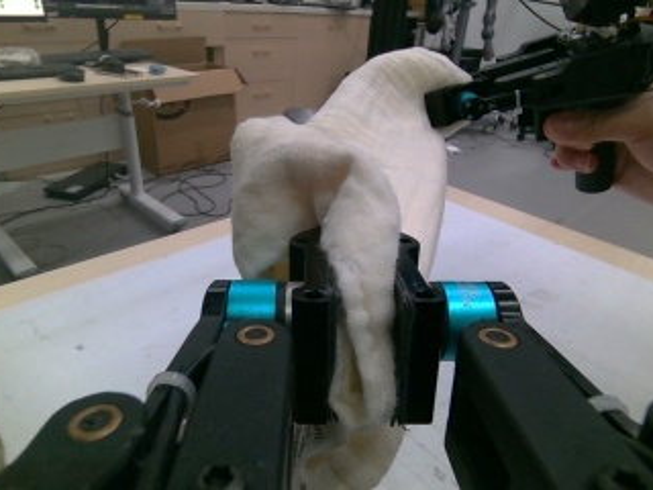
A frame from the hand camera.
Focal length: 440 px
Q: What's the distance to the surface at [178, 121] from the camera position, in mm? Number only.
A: 2319
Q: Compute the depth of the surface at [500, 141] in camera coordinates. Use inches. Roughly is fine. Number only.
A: 138
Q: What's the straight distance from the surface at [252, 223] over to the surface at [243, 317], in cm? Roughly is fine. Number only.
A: 4
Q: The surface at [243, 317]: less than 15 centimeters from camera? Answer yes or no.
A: Yes
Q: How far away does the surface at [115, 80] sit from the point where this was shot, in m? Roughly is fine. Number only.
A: 1.37
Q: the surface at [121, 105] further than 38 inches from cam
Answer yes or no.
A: Yes
